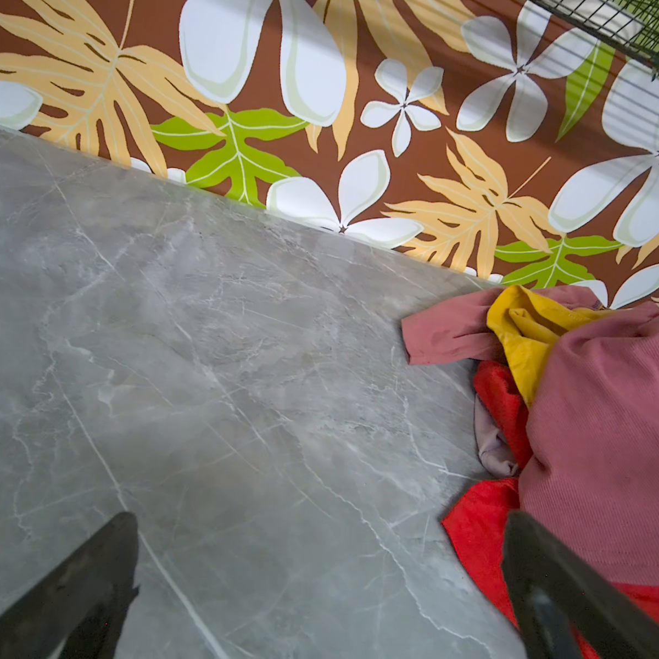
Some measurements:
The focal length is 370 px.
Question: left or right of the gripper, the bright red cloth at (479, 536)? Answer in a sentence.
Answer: Relative to my fingers, the bright red cloth at (479, 536) is on my right.

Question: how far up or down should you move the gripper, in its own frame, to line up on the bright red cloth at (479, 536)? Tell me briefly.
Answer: It's 17.0 cm down.

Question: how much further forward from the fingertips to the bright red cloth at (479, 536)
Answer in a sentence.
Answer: Ignoring sideways offset, the bright red cloth at (479, 536) is ahead of the fingertips along the gripper's axis by 12.0 cm.

